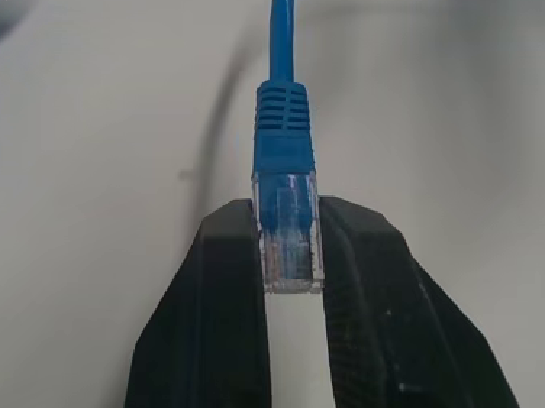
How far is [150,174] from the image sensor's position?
0.557 feet

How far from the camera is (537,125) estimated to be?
0.746 ft

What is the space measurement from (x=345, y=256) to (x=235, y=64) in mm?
146

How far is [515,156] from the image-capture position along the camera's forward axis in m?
0.212

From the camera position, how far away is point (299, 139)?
4.11 inches

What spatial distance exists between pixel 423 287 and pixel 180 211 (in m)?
0.102

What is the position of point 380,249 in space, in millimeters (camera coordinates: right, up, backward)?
(14, -6, -78)

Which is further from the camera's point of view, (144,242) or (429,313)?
(144,242)

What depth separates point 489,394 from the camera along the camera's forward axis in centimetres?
6.4

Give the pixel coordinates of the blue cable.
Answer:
(274, 34)

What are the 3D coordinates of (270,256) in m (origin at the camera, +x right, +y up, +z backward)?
(0.000, -0.009, -0.094)

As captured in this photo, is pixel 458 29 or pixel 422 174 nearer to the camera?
pixel 422 174

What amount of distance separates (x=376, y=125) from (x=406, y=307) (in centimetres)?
14.1

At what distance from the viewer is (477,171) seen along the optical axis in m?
0.201

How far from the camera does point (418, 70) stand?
230 mm

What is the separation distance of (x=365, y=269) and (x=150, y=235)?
0.306 feet

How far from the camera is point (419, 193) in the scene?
0.187m

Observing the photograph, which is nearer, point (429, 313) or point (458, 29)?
point (429, 313)
